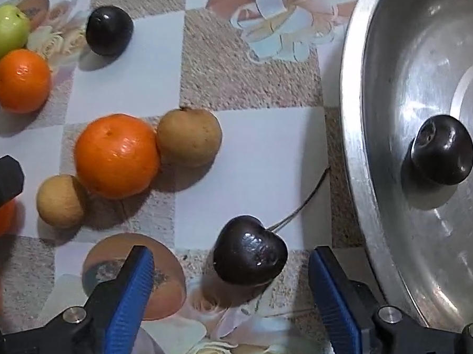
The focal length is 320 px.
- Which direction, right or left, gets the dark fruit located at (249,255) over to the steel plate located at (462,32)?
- right
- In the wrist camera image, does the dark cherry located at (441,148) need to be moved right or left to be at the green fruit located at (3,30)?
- left
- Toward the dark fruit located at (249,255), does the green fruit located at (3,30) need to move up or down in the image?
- down
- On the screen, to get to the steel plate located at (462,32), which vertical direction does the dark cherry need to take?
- up
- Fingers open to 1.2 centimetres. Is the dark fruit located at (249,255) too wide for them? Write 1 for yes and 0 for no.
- 1
